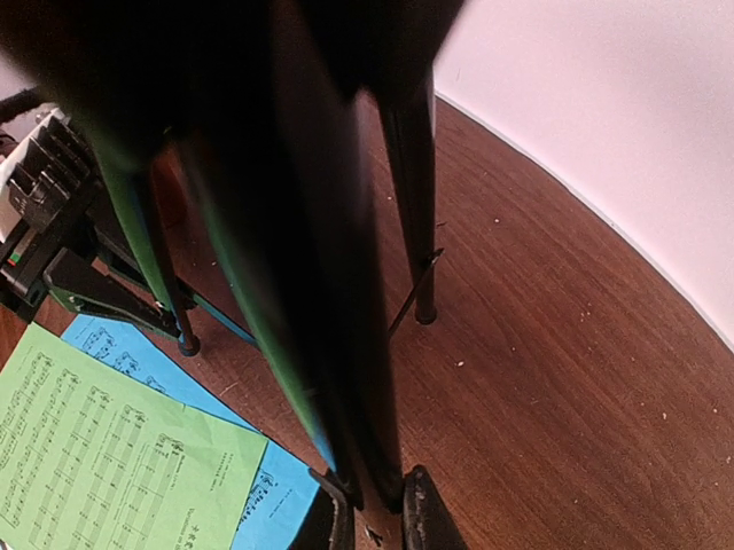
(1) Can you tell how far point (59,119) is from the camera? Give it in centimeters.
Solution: 9.0cm.
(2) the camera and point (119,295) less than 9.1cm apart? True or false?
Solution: False.
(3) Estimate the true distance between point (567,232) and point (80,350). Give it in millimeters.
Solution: 537mm.
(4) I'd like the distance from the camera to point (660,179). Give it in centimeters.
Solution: 36.8cm.
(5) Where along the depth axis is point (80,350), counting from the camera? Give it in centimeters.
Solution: 29.6cm.
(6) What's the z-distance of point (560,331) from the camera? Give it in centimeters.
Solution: 34.3cm.
